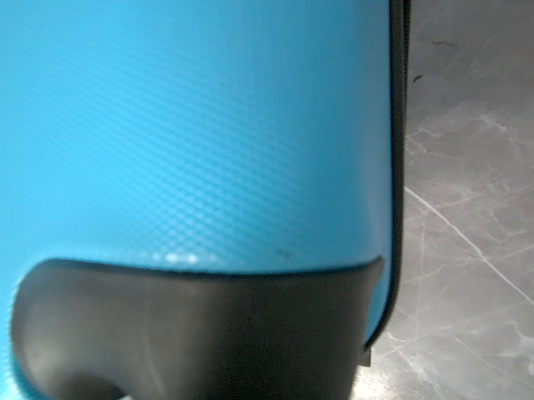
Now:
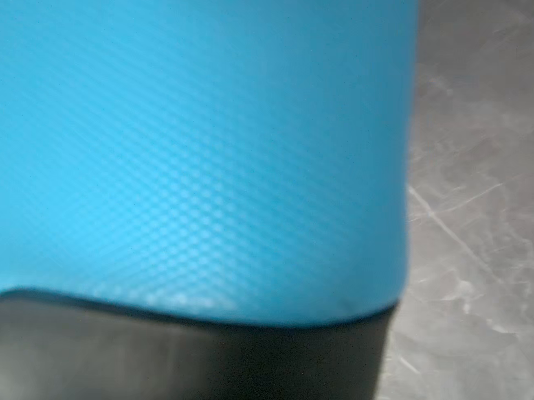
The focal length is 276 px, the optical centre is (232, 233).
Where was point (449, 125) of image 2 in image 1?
[503, 164]
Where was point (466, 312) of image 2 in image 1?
[531, 373]
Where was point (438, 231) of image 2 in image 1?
[493, 279]
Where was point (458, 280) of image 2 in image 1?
[520, 336]
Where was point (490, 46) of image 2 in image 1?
out of view
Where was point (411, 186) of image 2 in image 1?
[457, 229]
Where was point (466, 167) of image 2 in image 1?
[526, 209]
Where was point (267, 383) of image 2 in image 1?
moved
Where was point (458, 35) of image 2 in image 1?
[511, 69]
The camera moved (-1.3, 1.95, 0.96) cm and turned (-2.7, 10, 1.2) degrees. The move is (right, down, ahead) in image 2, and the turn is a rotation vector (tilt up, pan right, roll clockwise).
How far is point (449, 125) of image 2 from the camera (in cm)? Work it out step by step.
Same point in image 1: (503, 164)
Lens distortion: small, but non-square pixels can throw off triangulation
Depth by eye ~ 21.6 cm
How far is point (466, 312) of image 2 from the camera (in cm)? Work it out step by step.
Same point in image 1: (531, 373)
Lens distortion: small, but non-square pixels can throw off triangulation
Depth by eye ~ 22.8 cm
